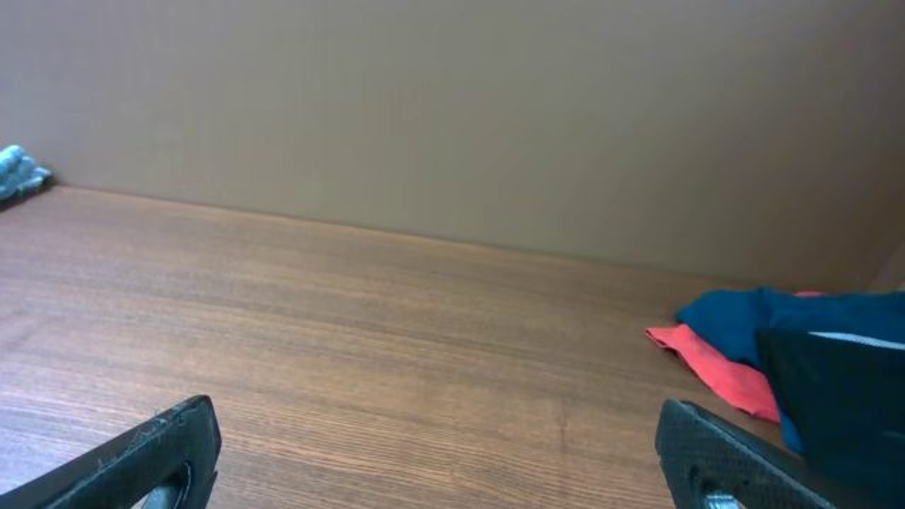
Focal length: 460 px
Operator: To bring the black garment at [837, 379] into line with the stationary gripper, toward which side of the picture should it be moved?
Robot: left
Operator: Which direction, right or left, takes the gripper farther from the blue garment at [727, 313]?
Robot: left
